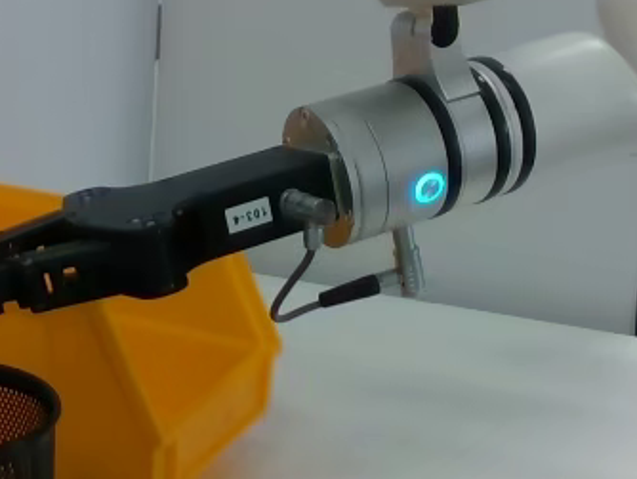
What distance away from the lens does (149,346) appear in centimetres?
62.6

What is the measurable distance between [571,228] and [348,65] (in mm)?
212

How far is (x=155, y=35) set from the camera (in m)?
0.947

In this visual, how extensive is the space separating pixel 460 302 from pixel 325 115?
549 mm

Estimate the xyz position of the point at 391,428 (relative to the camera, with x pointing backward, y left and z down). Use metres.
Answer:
(-0.673, -0.042, 0.110)

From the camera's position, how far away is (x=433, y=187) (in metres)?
0.411

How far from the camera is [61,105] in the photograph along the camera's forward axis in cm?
80.9

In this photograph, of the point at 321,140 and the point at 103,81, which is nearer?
the point at 321,140

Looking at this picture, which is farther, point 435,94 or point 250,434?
point 250,434

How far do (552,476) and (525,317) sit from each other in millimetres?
269

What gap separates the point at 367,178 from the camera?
398 mm

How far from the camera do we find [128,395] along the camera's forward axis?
0.486m

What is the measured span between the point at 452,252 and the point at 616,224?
0.409 feet

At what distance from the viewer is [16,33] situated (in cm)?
72.9

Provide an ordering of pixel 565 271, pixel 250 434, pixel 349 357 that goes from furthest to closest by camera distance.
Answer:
pixel 565 271, pixel 349 357, pixel 250 434

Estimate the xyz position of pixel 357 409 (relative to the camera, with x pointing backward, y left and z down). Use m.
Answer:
(-0.697, -0.023, 0.102)

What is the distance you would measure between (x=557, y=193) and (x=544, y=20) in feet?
0.422

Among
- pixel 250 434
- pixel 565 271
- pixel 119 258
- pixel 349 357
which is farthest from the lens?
pixel 565 271

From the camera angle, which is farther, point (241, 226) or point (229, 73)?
point (229, 73)

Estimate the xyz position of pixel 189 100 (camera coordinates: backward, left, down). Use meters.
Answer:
(-0.960, 0.106, -0.115)

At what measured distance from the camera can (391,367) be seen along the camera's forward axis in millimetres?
769

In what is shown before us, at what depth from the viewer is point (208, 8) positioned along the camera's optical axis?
93.4 centimetres

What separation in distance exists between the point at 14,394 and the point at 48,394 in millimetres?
22
